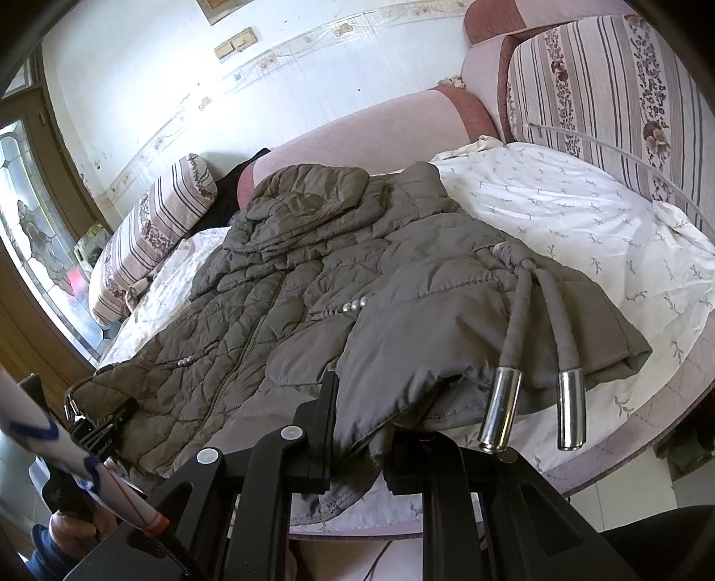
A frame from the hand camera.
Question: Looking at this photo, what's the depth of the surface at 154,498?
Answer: 4.4 cm

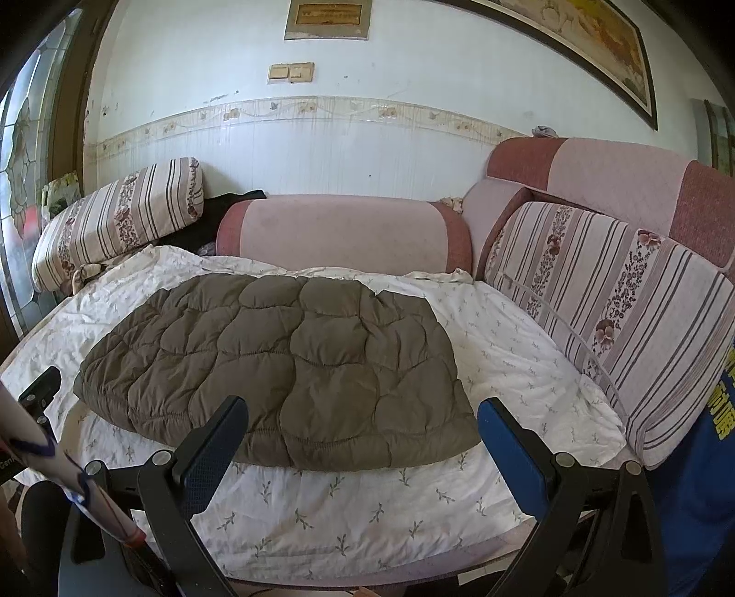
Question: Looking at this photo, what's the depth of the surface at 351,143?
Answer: 90.6 cm

